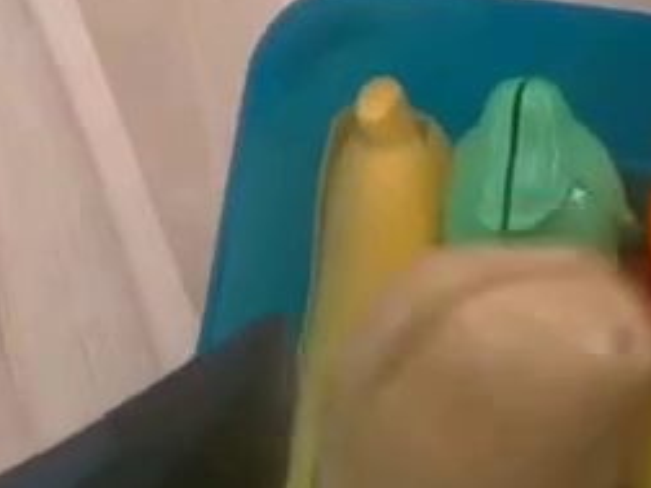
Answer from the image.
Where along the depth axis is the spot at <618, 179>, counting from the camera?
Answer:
0.133 m
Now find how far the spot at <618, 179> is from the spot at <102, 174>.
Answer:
0.128 m
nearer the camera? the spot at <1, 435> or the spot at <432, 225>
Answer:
the spot at <432, 225>
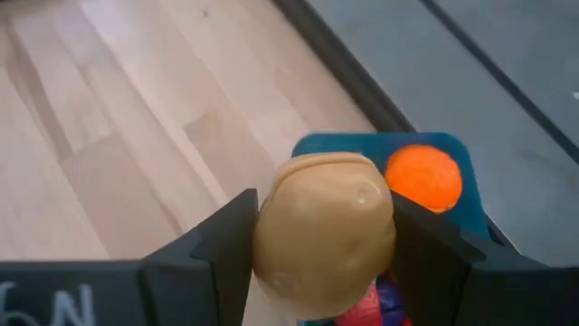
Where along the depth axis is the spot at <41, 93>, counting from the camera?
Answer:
0.240 m
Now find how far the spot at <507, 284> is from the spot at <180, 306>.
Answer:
0.055 m
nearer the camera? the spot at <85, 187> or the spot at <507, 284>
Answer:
the spot at <507, 284>
